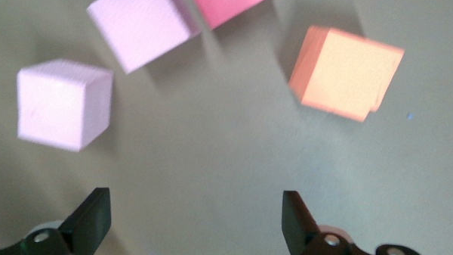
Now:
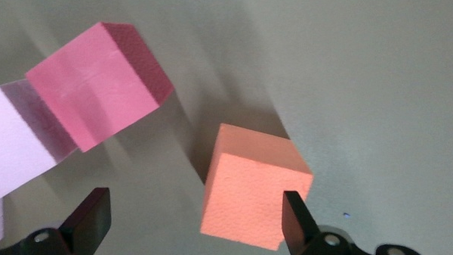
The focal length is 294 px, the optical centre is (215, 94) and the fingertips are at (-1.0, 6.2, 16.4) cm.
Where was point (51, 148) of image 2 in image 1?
[185, 24]
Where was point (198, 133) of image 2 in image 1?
[288, 36]
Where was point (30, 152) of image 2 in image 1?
[169, 25]
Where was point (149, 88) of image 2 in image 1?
out of view
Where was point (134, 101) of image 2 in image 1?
out of view
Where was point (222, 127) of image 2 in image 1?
[311, 28]
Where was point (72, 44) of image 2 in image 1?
out of view
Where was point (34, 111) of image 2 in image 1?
out of view
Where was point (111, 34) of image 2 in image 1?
out of view
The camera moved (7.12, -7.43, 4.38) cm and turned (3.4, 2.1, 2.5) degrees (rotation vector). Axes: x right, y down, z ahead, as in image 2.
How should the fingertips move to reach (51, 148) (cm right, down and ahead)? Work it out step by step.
In image 1: (185, 24)
Lens distortion: small
Corrected for the turn = (185, 24) rotated by (-3.4, -2.1, -2.5) degrees = (172, 44)
Parallax in x = 172 - 51 = 121 px
Pixels from centre = 172 - 215 = -43 px
Depth = (focal length * move right - pixels from centre * move ahead) / parallax = (294 * 7.12 - (-43) * 4.38) / 121 = (2093.28 - (-188.34)) / 121 = 2281.62 / 121 = 18.9 cm
Right of the camera = (x - centre x) * depth / focal length = (51 - 215) * 18.9 / 294 = -10.5 cm
Down from the camera = (y - centre y) * depth / focal length = (148 - 94) * 18.9 / 294 = 3.5 cm
From the fingertips = (right, down, depth) - fingertips = (-10.5, 3.5, 18.9) - (-1.0, 6.2, 16.4) = (-9.5, -2.7, 2.5) cm
Would the fingertips close on that exact spot? no
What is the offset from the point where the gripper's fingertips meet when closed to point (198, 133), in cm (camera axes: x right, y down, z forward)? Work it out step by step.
In image 1: (288, 36)
Lens distortion: small
Corrected for the turn = (288, 36) rotated by (-3.4, -2.1, -2.5) degrees = (274, 52)
Parallax in y = 52 - 133 = -81 px
Pixels from centre = 52 - 94 = -42 px
Depth = (focal length * move down - pixels from centre * move ahead) / parallax = (294 * (-7.43) - (-42) * 4.38) / (-81) = (-2184.42 - (-183.96)) / (-81) = -2000.46 / (-81) = 24.7 cm
Right of the camera = (x - centre x) * depth / focal length = (198 - 215) * 24.7 / 294 = -1.4 cm
Down from the camera = (y - centre y) * depth / focal length = (133 - 94) * 24.7 / 294 = 3.3 cm
From the fingertips = (right, down, depth) - fingertips = (-1.4, 3.3, 24.7) - (-1.0, 6.2, 16.4) = (-0.4, -2.9, 8.3) cm
Would the fingertips close on that exact spot? no
